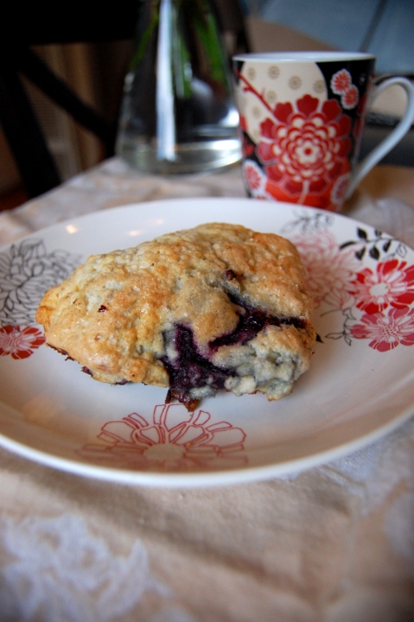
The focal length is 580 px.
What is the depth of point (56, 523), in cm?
18.1
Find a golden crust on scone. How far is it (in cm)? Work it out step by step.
Location: (189, 314)
Endpoints: (36, 316), (311, 311)
Size in pixels = sqrt((311 - 36)^2 + (316 - 311)^2) = 275 px
Physical size ≈ 10.0 cm
Depth = focal length * physical size / size in pixels = 580 * 10.0 / 275 = 21.1 cm
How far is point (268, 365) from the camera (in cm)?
20.2
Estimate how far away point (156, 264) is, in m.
0.22
